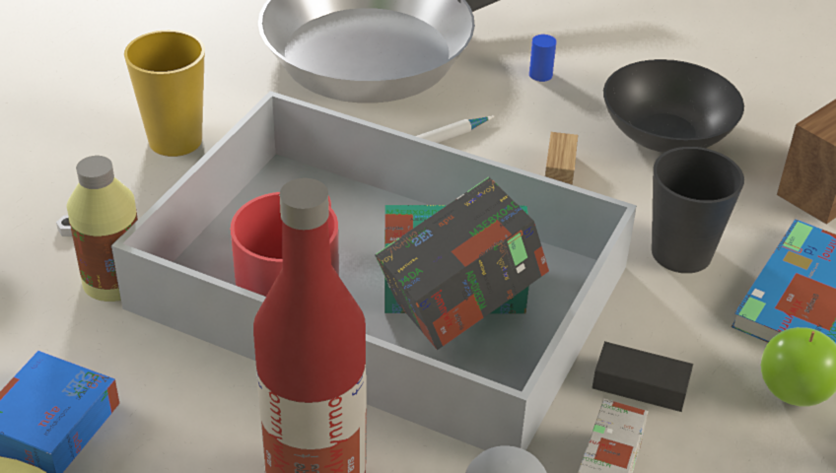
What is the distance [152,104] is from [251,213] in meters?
0.208

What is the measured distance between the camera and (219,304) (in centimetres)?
107.1

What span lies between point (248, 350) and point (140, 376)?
9.3cm

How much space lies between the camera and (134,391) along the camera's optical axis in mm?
1066

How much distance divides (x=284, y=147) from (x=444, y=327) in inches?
13.48

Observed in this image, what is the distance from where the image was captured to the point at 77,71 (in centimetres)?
141.7

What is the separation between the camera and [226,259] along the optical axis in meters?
1.187

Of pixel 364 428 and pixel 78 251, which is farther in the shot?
pixel 78 251

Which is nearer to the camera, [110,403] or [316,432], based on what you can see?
[316,432]

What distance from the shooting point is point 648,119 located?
4.492 ft

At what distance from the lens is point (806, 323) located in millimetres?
1122

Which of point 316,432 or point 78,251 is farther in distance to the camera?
point 78,251

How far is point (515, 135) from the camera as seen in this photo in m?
1.349

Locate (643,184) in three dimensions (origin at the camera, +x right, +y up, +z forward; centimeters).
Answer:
(22.6, 5.2, 129.2)

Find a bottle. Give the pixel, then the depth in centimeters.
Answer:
(99,225), 108.7 centimeters

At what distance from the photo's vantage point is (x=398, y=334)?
1120mm

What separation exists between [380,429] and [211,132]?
1.436 ft

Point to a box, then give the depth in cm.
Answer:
[463,262], 101.1 cm

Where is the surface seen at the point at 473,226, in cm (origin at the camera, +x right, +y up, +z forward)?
(4.5, 0.8, 103.1)
